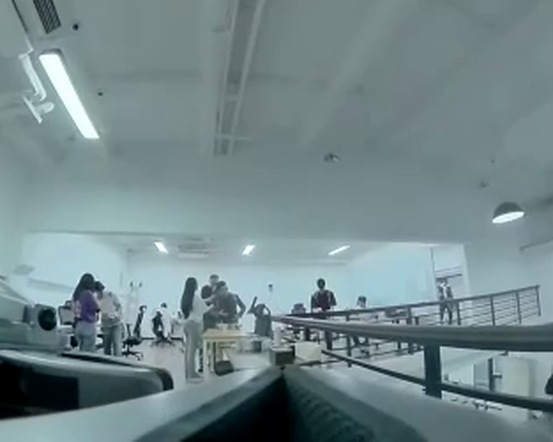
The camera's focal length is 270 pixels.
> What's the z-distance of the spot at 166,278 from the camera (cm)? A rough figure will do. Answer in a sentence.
The spot at 166,278 is at a depth of 529 centimetres.
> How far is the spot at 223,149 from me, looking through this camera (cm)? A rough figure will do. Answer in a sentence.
In camera coordinates, the spot at 223,149 has a depth of 405 centimetres.
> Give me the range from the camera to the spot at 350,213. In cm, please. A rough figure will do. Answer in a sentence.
The spot at 350,213 has a depth from the camera of 439 centimetres.
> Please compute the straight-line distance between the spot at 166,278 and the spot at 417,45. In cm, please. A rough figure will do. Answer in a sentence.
From the spot at 166,278 to the spot at 417,45 it is 576 centimetres.
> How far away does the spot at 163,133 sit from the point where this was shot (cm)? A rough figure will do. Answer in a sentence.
The spot at 163,133 appears at a camera distance of 370 centimetres.
